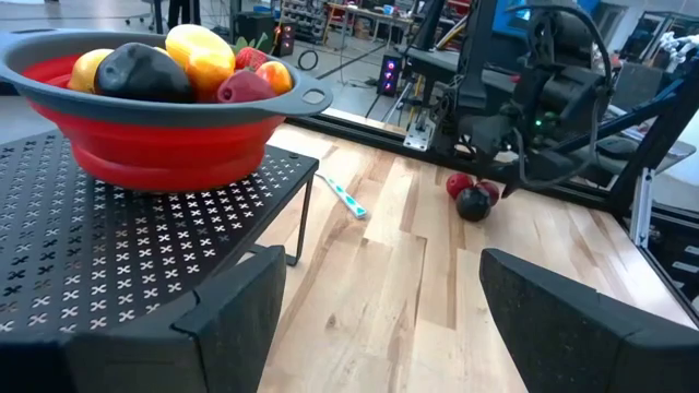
**Question:** Camera stays still; the dark fruit @ (142, 75) moves. Right or left to be horizontally centred?
**Answer:** Right.

**Question:** Does the hand show up to the left of the little orange fruit @ (273, 71) in the frame?
**Answer:** Nope.

